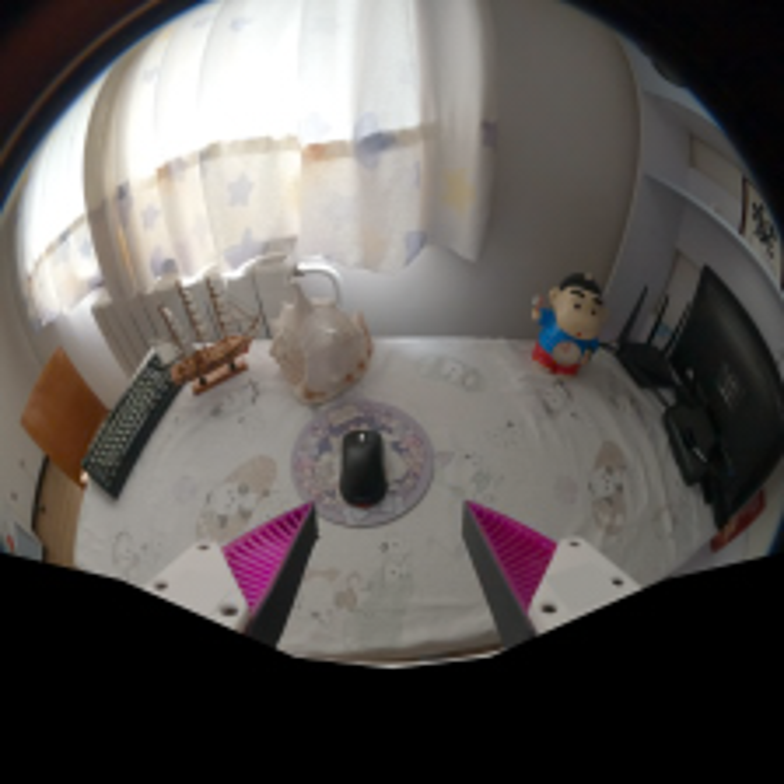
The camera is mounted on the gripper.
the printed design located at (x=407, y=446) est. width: 0.221 metres
